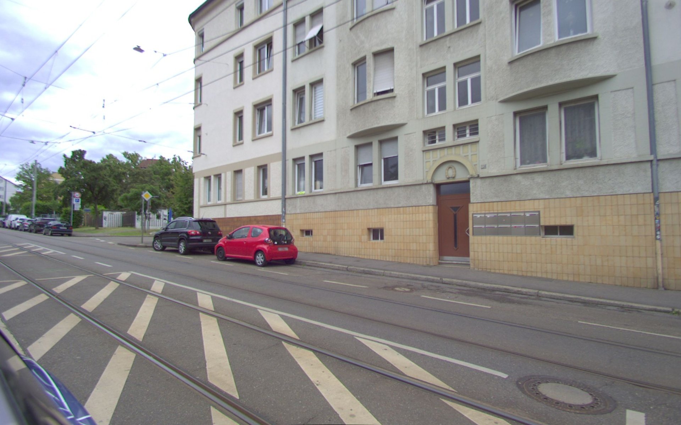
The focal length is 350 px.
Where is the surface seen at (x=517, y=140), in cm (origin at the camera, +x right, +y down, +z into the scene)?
(545, -205, 1059)

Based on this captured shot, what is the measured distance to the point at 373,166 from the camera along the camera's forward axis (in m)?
13.8

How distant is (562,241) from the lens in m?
9.55

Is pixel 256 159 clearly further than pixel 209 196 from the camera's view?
No

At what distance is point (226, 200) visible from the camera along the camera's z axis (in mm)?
20569

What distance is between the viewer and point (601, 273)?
8984 millimetres

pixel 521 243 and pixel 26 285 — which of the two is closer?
pixel 26 285

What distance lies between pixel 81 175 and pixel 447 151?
41.6 metres

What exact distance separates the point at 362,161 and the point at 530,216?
258 inches

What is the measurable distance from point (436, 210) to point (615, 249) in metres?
4.95

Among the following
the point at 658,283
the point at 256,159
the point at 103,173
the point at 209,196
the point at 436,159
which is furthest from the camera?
the point at 103,173

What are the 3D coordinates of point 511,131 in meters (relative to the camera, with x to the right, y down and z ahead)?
(5.25, -2.32, 10.54)

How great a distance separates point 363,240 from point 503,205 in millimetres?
5296

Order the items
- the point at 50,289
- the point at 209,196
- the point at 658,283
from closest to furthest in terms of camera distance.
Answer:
1. the point at 50,289
2. the point at 658,283
3. the point at 209,196

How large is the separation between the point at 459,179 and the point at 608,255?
4413mm

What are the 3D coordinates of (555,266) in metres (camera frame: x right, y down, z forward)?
(6.01, 1.46, 9.64)

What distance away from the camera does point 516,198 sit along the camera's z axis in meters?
10.4

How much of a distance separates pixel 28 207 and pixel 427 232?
70.8 meters

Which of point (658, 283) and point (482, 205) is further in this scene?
point (482, 205)

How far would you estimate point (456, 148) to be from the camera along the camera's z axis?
11.7 meters

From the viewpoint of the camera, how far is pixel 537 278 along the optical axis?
976cm

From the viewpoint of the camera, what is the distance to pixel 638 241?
8561mm

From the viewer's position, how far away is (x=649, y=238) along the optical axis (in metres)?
8.43
